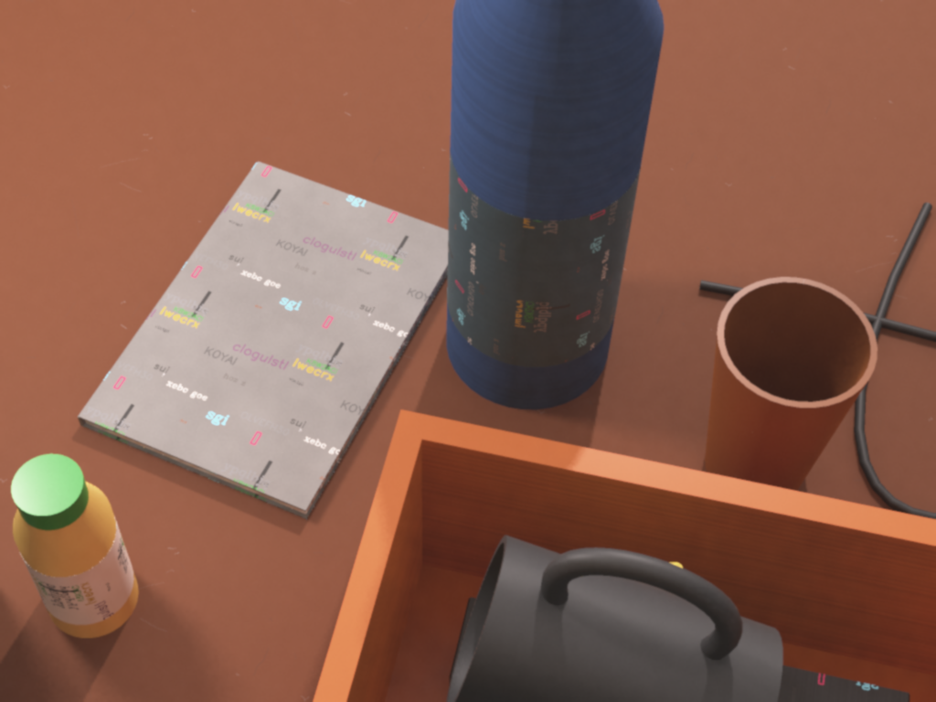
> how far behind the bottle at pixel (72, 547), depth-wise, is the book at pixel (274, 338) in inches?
6.1 in
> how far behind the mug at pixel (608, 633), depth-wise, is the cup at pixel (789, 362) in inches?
7.7 in
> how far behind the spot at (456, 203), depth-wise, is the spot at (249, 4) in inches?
10.4 in
